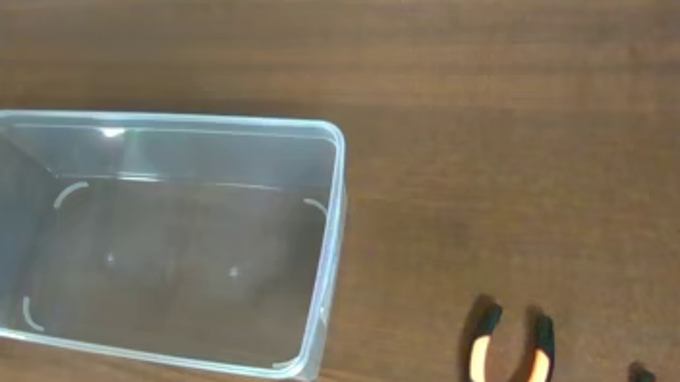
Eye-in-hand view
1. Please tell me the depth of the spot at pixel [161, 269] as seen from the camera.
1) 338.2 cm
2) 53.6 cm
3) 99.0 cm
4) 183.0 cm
2
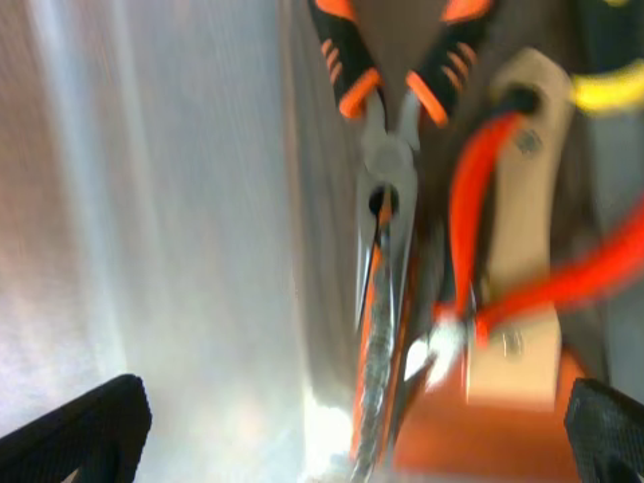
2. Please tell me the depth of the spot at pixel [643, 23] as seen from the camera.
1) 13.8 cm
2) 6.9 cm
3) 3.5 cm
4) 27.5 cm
1
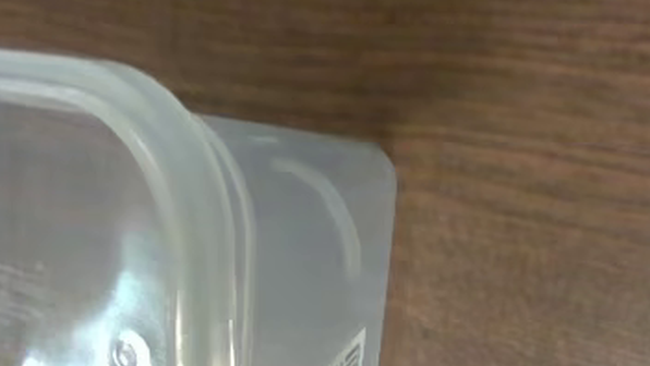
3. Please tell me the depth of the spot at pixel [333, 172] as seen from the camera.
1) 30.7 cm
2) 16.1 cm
2
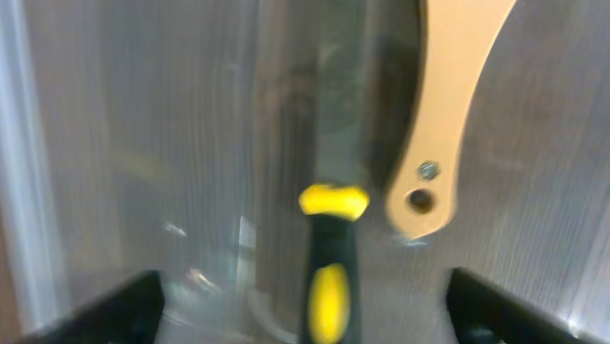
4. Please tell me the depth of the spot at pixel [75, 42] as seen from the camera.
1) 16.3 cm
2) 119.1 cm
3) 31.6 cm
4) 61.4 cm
1
